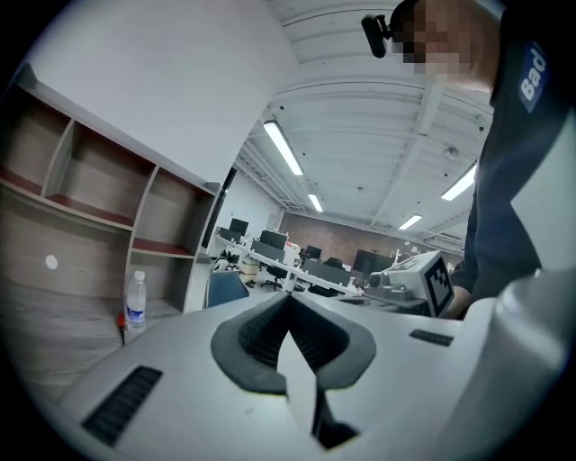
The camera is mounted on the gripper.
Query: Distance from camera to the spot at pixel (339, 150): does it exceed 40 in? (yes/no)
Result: Yes.
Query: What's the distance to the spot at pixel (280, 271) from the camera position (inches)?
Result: The depth is 110.3 in.
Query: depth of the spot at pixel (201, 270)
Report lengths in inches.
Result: Approximately 99.7 in.
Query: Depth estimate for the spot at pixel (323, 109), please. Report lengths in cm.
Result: Approximately 136.7 cm.
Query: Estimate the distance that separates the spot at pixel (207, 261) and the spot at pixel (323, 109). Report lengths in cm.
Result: Best guess: 376.0 cm.
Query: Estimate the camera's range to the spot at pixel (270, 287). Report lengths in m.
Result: The spot at pixel (270, 287) sits about 3.088 m away.
